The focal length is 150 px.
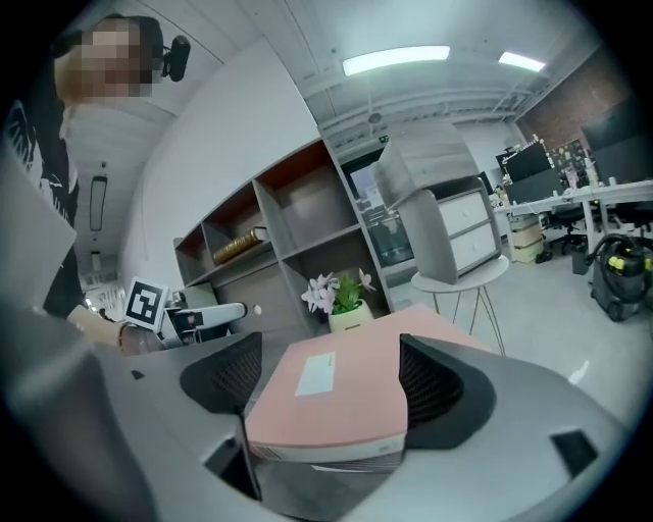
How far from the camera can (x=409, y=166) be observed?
1.582 feet

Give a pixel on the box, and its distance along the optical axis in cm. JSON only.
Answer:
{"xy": [332, 393], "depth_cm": 15.9}

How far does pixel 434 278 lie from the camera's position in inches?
25.65

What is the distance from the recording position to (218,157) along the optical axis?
0.63 meters

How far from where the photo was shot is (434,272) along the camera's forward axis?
635 mm

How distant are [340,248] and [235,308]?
375mm

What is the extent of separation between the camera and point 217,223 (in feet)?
1.93

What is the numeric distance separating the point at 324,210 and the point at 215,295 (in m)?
0.72

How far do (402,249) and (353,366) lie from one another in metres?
2.92

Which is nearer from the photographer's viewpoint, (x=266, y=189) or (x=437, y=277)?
(x=266, y=189)

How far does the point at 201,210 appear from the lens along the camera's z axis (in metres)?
0.70

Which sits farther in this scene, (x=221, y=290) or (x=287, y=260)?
(x=221, y=290)

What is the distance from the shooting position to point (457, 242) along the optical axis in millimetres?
501

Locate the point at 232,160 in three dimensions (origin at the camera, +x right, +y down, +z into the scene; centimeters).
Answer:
(-47.2, -49.5, 61.0)

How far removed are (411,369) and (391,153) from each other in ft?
2.54

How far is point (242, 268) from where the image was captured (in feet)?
2.06

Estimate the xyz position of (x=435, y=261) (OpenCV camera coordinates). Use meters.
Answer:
(0.476, 0.003, 0.605)

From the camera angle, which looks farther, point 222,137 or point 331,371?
point 222,137
